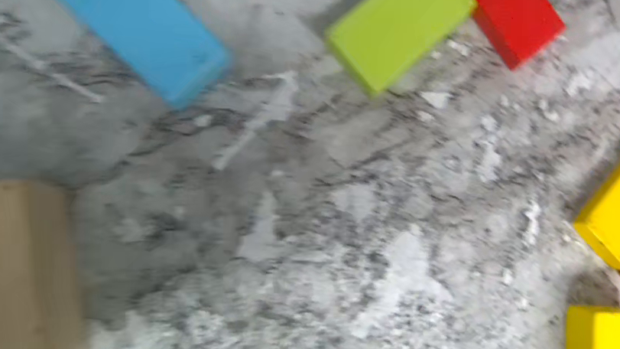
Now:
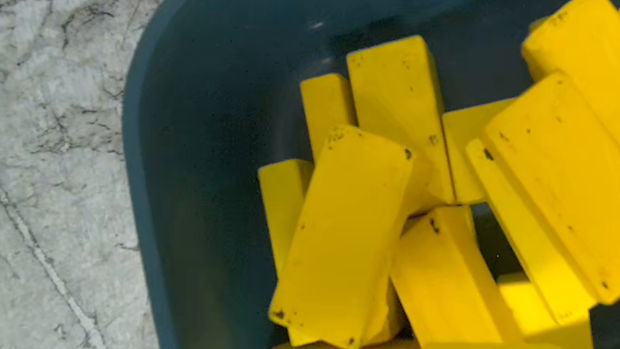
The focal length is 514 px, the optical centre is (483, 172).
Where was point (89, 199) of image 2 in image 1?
out of view
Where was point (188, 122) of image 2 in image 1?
out of view
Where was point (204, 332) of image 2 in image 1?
out of view
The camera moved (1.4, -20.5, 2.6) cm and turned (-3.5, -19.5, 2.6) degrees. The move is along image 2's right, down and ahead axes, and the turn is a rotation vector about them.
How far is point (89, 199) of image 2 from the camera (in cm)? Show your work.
Match in image 1: out of view, so can't triangulate
Depth by eye ≈ 20.9 cm
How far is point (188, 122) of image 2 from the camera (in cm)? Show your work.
Match in image 1: out of view, so can't triangulate
Depth by eye ≈ 16.0 cm
